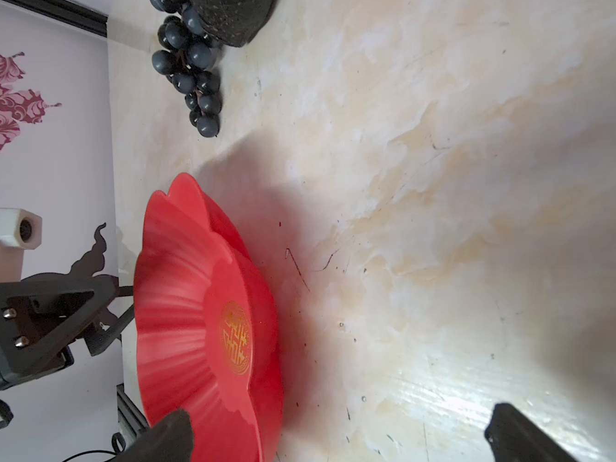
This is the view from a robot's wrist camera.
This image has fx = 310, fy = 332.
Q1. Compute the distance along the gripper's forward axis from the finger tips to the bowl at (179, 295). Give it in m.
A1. 0.173

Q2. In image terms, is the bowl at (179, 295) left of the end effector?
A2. Yep.

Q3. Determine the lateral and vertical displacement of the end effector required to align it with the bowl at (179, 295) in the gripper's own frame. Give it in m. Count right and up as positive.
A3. [-0.151, -0.074]

